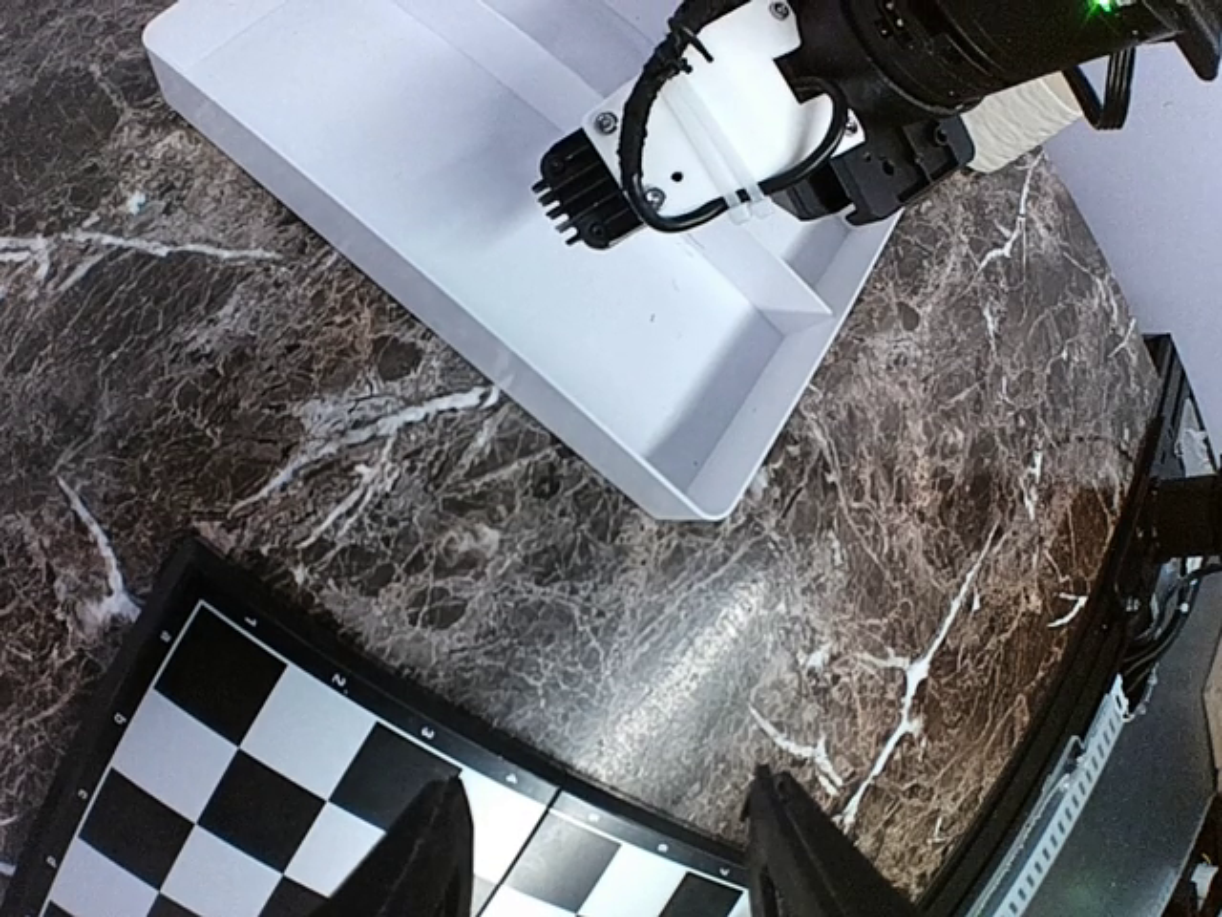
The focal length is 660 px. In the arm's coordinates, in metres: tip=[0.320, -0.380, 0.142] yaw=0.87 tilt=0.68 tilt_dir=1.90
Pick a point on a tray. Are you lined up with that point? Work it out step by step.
Tray: at (573, 287)
Where the gripper would land, going straight down: (464, 678)
Offset right in the picture ≈ 0.038 m
Offset up in the picture ≈ 0.138 m
Picture right, in the arm's axes = (cos(yaw), sin(yaw)) = (cos(0.87), sin(0.87)) = (0.645, 0.764)
Picture up, in the arm's axes = (-sin(yaw), cos(yaw)) = (-0.764, 0.645)
Move = offset right · picture right + offset up · picture up = 0.038 · (0.645, 0.764) + 0.138 · (-0.764, 0.645) = (-0.081, 0.118) m
Target = tip + move = (0.320, -0.380) + (-0.081, 0.118) = (0.239, -0.262) m
Distance to move = √((-0.081)² + 0.118²) = 0.143 m
Lined up (within 0.02 m)? 0.143 ≥ 0.02, so no
